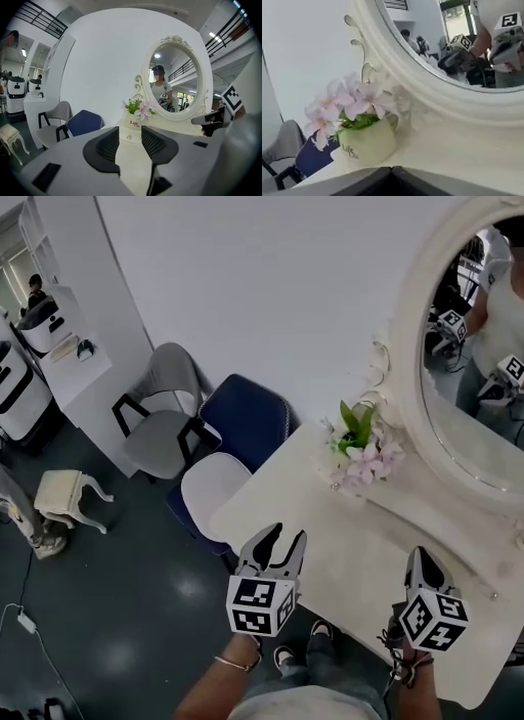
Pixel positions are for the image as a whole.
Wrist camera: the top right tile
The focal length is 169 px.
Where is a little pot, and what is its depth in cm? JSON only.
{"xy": [366, 142], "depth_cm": 30.5}
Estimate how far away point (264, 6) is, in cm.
89.4
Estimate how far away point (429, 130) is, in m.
0.345
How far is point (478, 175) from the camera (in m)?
0.221
